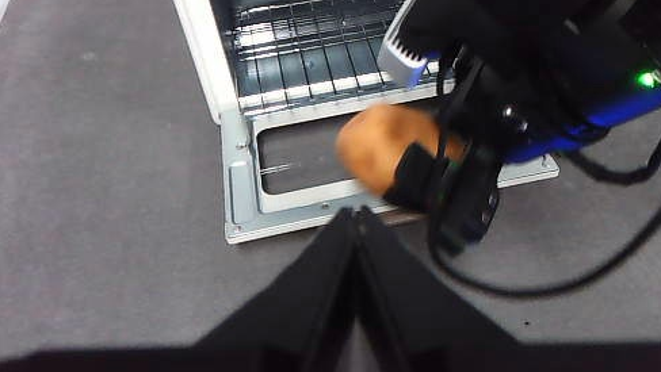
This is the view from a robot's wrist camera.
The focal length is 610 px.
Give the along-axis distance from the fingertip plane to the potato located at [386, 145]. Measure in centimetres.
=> 23.1 centimetres
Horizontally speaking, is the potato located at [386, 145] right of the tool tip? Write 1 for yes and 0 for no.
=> 1
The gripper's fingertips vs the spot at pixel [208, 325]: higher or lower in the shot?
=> higher
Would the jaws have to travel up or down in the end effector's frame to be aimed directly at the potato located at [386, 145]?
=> down
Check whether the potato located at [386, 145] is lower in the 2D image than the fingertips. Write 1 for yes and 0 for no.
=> 0
